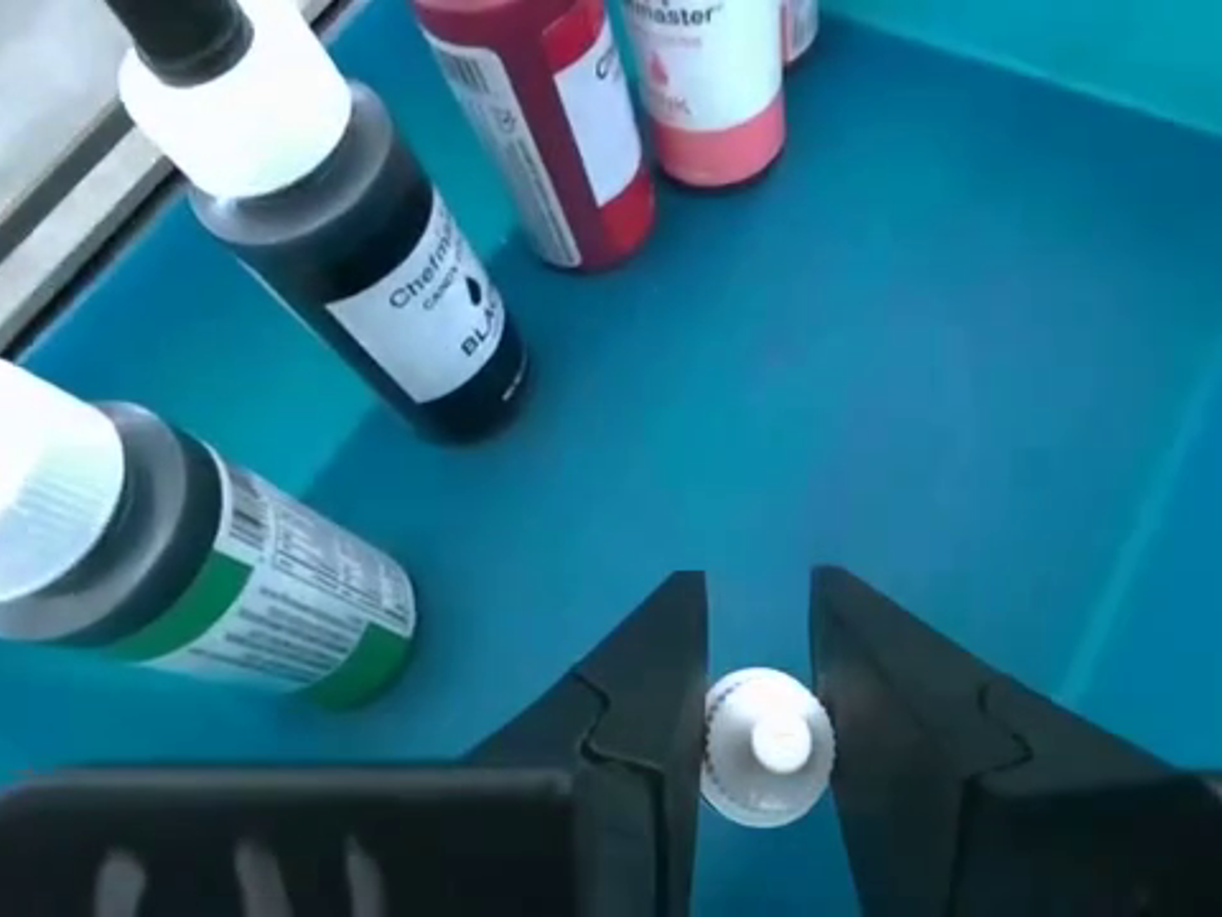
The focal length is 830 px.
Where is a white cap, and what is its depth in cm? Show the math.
Location: (772, 747)
Endpoints: (768, 668), (768, 826)
Size in pixels = 826 - 668 = 158 px
Actual size ≈ 1.7 cm
Distance from the camera = focal length · actual size / size in pixels = 830 · 1.7 / 158 = 8.9 cm
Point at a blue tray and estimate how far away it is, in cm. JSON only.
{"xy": [999, 368], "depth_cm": 18.6}
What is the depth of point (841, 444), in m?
0.184
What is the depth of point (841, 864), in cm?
15.1
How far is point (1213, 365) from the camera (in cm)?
17.8
